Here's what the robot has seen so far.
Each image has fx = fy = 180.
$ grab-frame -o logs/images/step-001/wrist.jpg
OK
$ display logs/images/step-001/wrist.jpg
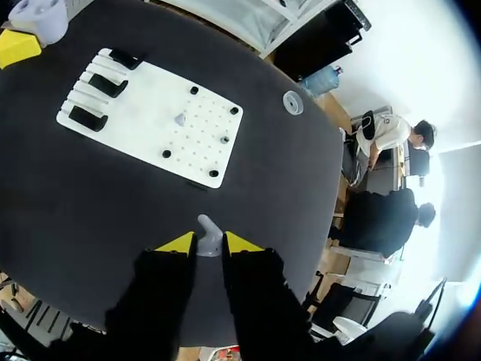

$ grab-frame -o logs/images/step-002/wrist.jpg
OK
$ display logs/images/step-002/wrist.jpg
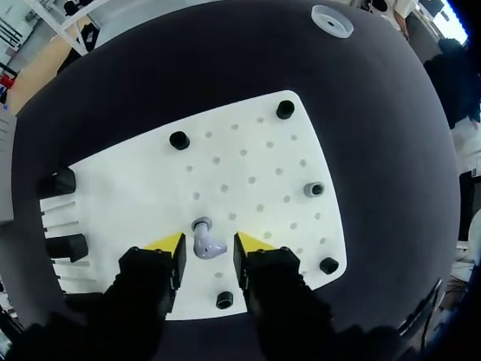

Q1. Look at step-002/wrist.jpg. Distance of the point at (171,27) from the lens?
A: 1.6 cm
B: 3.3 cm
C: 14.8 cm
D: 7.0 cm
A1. C: 14.8 cm

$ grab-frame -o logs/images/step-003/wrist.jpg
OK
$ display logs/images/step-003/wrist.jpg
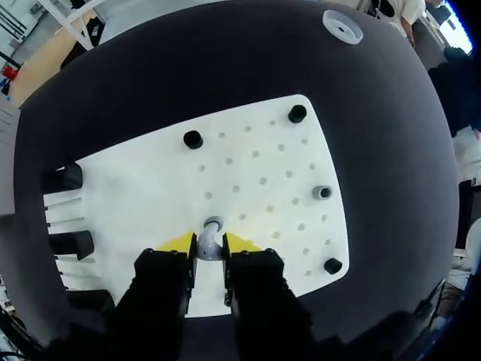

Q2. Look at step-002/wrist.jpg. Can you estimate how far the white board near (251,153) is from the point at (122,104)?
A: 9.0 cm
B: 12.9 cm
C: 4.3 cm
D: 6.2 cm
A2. B: 12.9 cm

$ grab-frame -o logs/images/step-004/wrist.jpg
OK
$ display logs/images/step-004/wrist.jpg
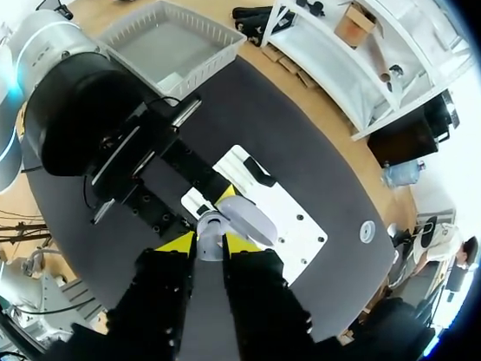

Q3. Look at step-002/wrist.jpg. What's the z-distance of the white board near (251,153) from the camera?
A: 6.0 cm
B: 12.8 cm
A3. B: 12.8 cm

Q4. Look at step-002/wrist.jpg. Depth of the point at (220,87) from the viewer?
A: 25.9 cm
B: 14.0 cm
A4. B: 14.0 cm

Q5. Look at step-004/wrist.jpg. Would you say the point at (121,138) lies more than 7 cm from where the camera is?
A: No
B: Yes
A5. B: Yes

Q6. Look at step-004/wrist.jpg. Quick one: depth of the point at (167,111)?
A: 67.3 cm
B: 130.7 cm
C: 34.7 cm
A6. C: 34.7 cm

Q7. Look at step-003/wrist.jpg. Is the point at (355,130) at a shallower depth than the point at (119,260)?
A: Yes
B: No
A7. B: No

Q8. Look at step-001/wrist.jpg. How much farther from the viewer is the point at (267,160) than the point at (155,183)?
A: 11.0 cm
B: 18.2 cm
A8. A: 11.0 cm

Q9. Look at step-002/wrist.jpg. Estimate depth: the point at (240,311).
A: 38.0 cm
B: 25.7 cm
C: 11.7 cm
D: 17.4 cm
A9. C: 11.7 cm

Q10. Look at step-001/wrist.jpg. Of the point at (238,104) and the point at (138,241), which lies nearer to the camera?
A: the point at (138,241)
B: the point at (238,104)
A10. A: the point at (138,241)

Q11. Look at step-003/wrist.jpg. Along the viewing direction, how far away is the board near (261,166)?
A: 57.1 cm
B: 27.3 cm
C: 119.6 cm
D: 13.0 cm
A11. D: 13.0 cm

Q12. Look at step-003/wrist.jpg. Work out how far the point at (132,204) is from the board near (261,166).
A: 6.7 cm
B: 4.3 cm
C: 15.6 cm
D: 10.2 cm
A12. D: 10.2 cm

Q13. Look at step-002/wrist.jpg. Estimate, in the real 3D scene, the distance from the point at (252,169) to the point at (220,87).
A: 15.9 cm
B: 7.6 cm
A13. B: 7.6 cm

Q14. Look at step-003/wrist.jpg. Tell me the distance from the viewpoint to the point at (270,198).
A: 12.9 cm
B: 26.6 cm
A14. A: 12.9 cm

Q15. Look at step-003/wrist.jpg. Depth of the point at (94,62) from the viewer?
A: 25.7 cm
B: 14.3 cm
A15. B: 14.3 cm

